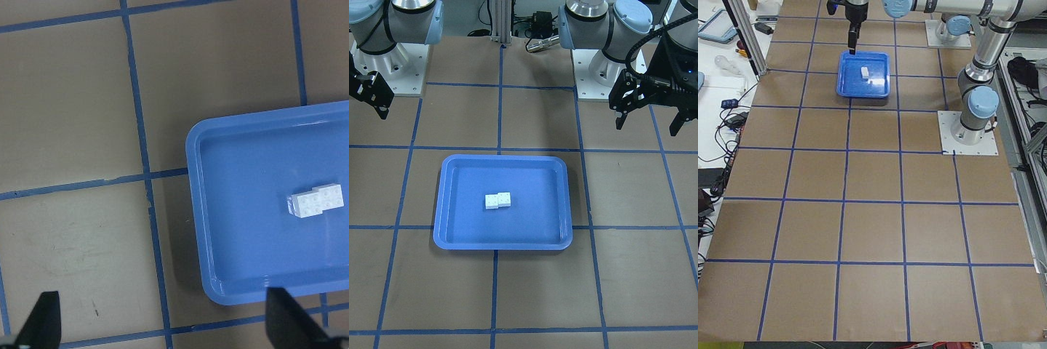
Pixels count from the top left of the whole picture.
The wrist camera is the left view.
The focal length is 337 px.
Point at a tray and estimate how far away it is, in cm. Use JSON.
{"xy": [196, 218], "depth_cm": 47.0}
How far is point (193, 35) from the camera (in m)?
0.487
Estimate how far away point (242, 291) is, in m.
0.480
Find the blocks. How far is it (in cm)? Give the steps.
Pixel: (316, 201)
Opposite edges: (312, 188), (318, 214)
Apparent size = √((318 − 312)² + (214 − 188)²) = 27 px
Physical size ≈ 3.8 cm
Distance from the camera = focal length × physical size ÷ apparent size = 337 × 3.8 ÷ 27 = 47.4 cm
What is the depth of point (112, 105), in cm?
49.2
